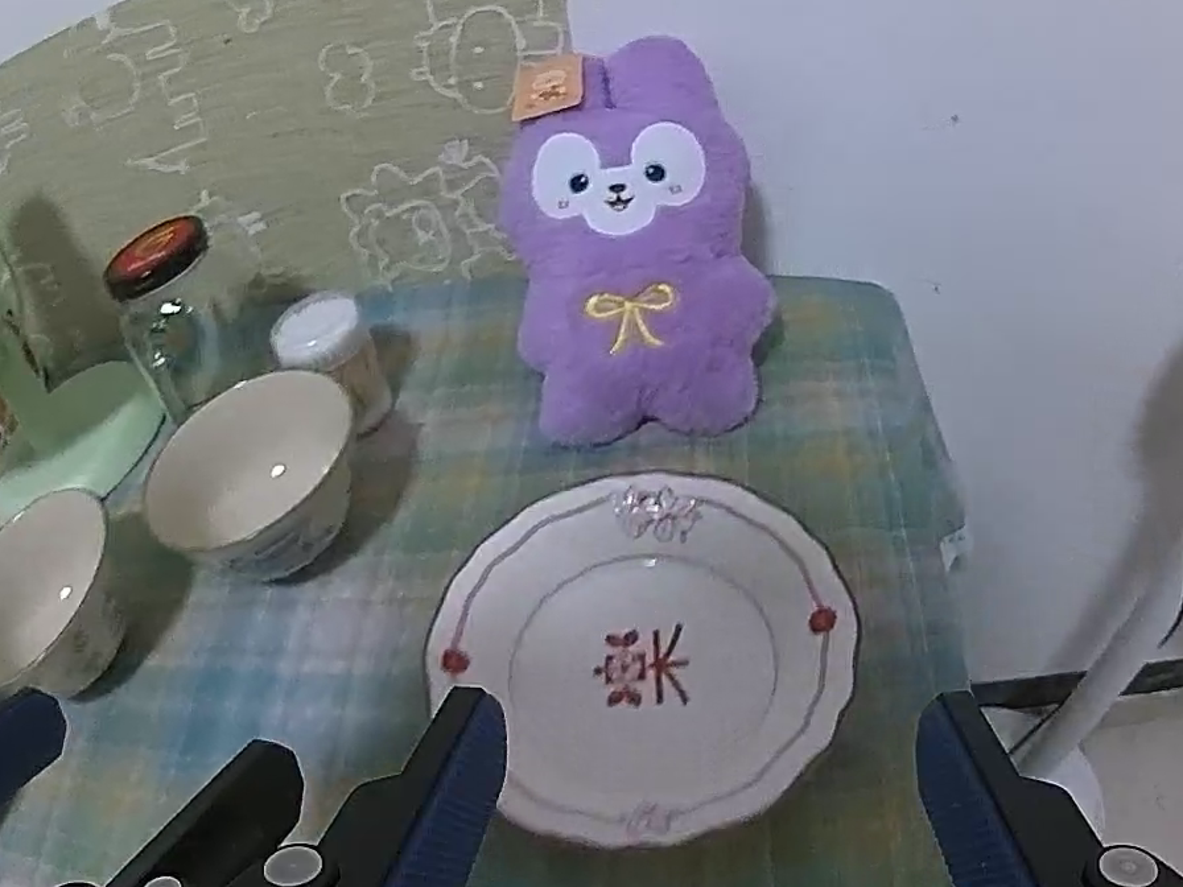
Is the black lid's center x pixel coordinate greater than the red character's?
no
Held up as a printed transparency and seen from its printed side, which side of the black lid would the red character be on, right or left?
right
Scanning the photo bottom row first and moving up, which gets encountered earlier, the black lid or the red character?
the red character
